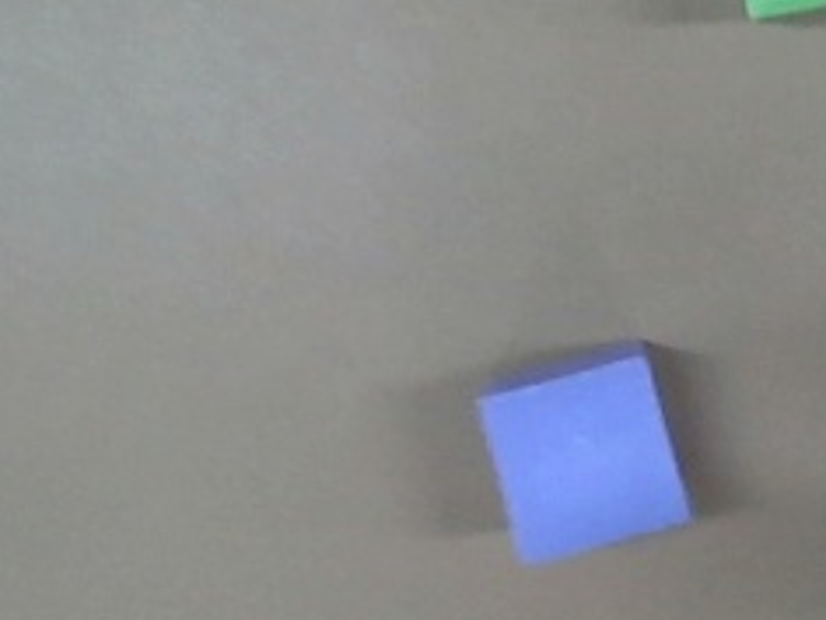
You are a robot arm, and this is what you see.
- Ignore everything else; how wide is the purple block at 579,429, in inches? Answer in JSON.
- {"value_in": 2.3}
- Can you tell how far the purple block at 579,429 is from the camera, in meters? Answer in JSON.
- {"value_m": 0.463}
